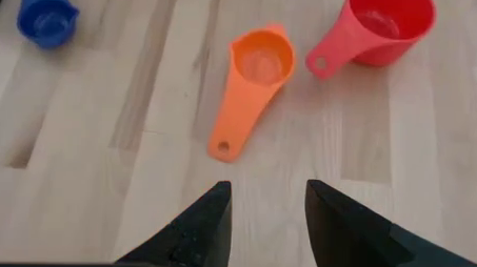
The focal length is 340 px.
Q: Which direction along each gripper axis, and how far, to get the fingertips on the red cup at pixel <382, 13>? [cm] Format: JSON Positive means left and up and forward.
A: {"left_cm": -14.8, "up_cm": 5.2, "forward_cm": 29.1}
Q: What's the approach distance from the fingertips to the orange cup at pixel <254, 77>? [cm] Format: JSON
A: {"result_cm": 23.7}
